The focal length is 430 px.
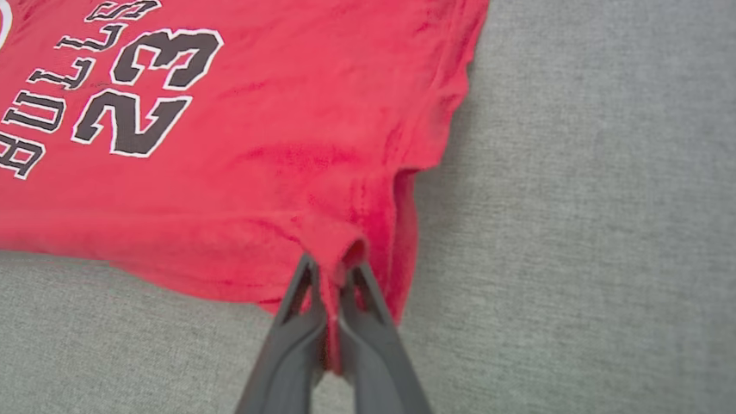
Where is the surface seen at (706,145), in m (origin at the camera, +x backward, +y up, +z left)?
(-0.168, 0.023, -0.126)

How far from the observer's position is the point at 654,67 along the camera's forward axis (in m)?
0.189

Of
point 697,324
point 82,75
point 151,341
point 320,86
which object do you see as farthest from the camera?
point 82,75

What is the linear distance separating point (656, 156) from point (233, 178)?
17.1 centimetres

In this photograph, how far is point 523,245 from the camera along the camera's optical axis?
0.162 metres

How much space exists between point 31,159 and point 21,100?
7.0 cm

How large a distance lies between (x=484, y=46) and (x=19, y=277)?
26.7cm

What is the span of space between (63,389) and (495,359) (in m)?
0.190

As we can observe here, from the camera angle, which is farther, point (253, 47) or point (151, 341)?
point (253, 47)

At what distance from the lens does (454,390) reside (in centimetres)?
14.5

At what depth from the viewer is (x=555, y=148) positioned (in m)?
0.178

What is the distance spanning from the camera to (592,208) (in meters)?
0.164

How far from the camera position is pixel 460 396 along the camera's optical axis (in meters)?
0.144

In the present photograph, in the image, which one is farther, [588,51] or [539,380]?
[588,51]

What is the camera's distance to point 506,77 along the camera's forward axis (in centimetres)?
19.9

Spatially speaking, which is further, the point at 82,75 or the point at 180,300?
the point at 82,75

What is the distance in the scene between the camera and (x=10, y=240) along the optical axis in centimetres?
19.8

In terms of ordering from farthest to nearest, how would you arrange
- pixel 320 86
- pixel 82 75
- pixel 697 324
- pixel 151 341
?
1. pixel 82 75
2. pixel 320 86
3. pixel 151 341
4. pixel 697 324

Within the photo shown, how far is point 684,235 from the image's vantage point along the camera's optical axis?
6.07 inches

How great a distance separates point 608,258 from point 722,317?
0.122ft

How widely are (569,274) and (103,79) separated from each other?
0.922 feet

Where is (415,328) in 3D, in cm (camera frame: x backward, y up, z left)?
(-15.5, -4.5, -1.7)

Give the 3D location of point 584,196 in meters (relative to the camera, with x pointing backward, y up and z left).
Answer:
(-0.166, 0.004, -0.081)
